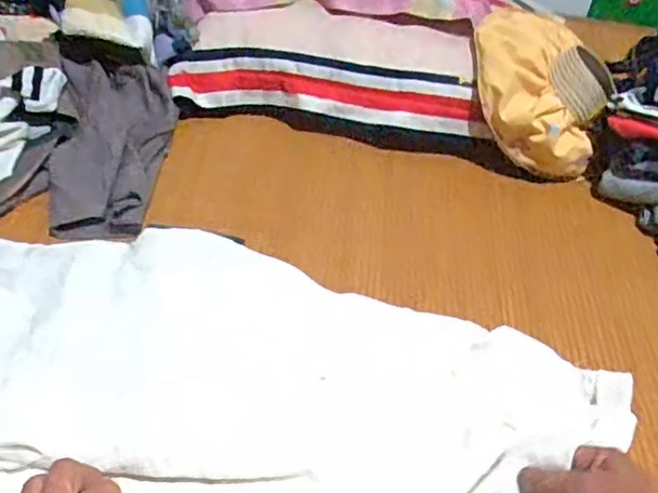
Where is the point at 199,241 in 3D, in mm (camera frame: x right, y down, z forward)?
(-127, -5, 614)

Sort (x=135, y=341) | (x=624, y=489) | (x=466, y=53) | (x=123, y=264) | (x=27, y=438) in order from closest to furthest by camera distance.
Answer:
(x=624, y=489) → (x=27, y=438) → (x=135, y=341) → (x=123, y=264) → (x=466, y=53)

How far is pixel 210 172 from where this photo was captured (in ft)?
2.297

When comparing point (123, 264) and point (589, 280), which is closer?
point (123, 264)

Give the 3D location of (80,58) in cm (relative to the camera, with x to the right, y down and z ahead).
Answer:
(-31.1, -23.5, 77.9)

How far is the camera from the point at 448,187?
721mm

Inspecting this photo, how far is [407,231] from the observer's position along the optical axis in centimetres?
67.7

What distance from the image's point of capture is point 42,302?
562 millimetres

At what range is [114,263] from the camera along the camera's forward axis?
59.6cm

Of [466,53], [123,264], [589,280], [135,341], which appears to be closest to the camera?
[135,341]

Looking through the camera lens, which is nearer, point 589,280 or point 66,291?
point 66,291

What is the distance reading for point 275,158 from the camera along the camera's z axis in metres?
0.729

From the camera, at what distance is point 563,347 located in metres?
0.615

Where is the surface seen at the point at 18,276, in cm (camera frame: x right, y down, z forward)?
(-29.0, 2.8, 58.5)

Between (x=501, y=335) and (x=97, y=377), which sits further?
(x=501, y=335)

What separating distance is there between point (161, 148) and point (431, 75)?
0.327 meters

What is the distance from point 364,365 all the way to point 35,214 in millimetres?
369

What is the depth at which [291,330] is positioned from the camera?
554 millimetres

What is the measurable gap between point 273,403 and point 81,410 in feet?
0.478

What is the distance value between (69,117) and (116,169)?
98 millimetres

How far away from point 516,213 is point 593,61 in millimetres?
212

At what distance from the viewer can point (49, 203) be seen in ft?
2.117

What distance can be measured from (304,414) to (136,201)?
28.4 cm
